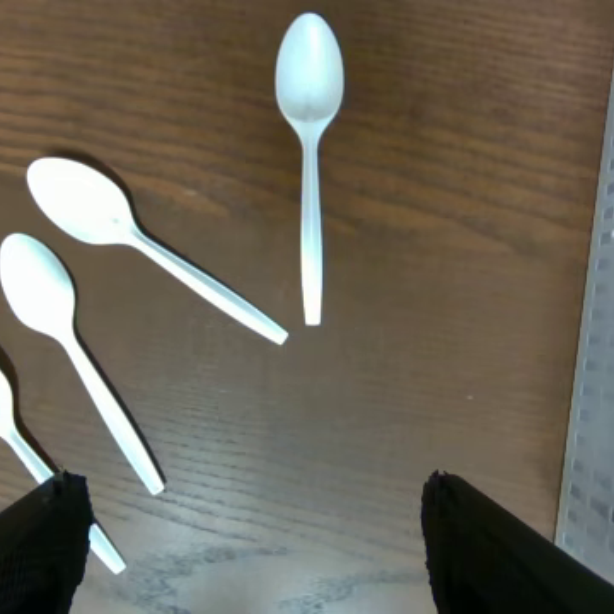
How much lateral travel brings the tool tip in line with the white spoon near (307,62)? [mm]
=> 32 mm to the right
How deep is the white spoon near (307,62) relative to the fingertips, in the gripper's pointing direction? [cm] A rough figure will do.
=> 26 cm
